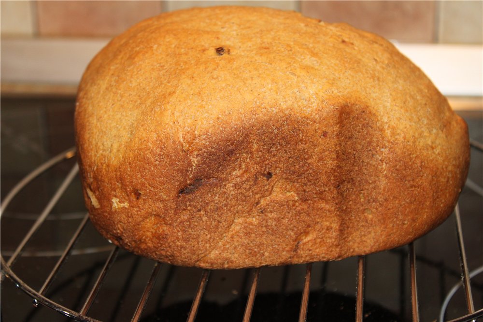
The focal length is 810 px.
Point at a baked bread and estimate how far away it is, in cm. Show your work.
Pixel: (263, 140)
Opposite edges: (75, 125), (466, 154)
Span in pixels = sqrt((466 - 75)^2 + (154 - 125)^2) = 392 px
Real span ≈ 19.0 cm
Distance from the camera = focal length * real span / span in pixels = 810 * 19.0 / 392 = 39.3 cm
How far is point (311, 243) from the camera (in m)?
0.40
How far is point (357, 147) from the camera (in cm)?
39.2
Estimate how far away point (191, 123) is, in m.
0.37
